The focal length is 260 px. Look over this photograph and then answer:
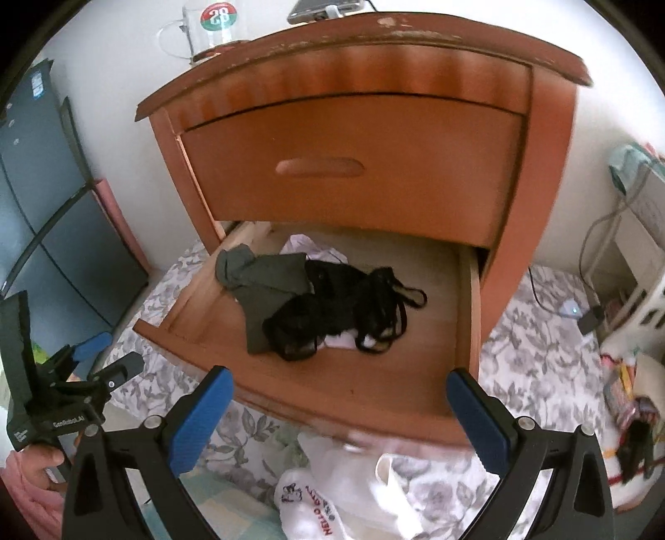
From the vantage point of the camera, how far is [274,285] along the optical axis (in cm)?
34.6

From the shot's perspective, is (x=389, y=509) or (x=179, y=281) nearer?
(x=389, y=509)

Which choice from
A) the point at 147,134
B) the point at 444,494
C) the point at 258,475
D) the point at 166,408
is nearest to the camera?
the point at 444,494

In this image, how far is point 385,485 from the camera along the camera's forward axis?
0.183 metres

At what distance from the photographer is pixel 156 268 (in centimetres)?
150.7

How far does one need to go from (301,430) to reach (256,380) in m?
0.247

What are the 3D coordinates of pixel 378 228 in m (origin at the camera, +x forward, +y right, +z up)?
(0.277, 0.047, 0.072)

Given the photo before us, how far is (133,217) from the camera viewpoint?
1.131 metres

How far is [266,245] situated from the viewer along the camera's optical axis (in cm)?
45.0

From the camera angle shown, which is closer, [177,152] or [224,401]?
[224,401]

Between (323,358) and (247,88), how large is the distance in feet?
1.019

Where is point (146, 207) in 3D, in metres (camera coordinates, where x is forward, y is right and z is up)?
(1.022, -1.009, 0.454)

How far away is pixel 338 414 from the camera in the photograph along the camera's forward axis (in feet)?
0.527

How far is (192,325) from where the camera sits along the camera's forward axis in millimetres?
321

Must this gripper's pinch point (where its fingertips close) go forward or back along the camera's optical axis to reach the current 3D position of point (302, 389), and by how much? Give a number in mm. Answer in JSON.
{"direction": "forward", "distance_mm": 46}

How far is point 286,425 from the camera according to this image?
40.3cm

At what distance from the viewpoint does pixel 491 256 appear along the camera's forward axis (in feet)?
0.813

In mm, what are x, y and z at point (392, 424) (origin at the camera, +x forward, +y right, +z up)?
(151, 37, -88)

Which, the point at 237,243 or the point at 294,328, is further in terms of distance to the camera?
the point at 237,243

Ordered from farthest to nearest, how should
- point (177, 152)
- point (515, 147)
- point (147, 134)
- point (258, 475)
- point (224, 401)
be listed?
point (147, 134)
point (258, 475)
point (177, 152)
point (515, 147)
point (224, 401)

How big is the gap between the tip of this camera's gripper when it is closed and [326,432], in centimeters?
14.0

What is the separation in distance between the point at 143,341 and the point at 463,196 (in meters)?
0.784

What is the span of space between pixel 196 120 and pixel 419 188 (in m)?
0.268

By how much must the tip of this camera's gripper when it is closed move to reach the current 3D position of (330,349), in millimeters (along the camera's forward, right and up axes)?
(173, -9, -32)

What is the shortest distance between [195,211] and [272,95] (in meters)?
0.228

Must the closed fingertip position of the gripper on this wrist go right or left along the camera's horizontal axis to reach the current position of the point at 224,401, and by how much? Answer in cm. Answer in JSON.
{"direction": "left", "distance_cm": 5.1}

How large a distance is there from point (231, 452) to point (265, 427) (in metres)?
0.087
